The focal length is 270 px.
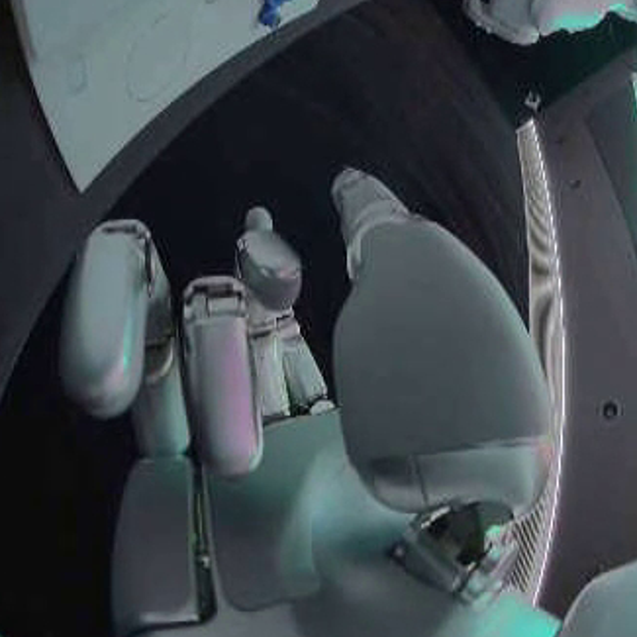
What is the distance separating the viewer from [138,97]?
147 mm

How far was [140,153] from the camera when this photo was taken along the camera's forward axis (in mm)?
226

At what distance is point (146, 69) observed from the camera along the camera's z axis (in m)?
0.13

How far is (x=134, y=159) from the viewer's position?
0.22 metres

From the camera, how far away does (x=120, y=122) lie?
0.15 m

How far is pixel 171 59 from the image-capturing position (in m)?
0.15

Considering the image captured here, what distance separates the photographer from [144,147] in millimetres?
227

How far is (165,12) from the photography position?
10.9cm

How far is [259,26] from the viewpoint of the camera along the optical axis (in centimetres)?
22.1
